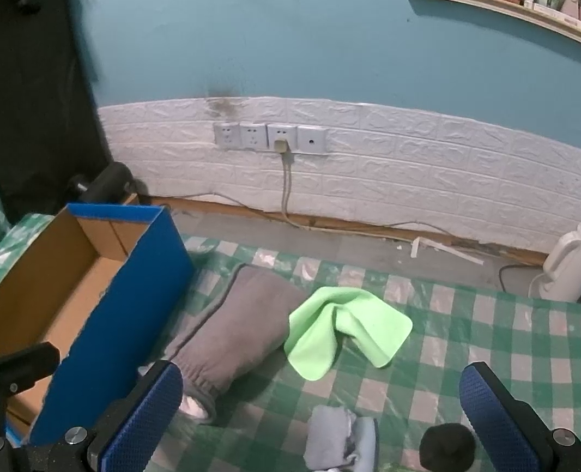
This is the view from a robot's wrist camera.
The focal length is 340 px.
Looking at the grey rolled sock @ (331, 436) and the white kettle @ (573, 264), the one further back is the white kettle.
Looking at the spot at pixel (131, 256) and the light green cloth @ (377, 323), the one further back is the light green cloth @ (377, 323).
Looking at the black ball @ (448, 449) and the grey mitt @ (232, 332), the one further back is the grey mitt.
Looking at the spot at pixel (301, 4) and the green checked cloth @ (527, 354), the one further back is the spot at pixel (301, 4).
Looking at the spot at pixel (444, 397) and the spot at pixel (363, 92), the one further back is the spot at pixel (363, 92).
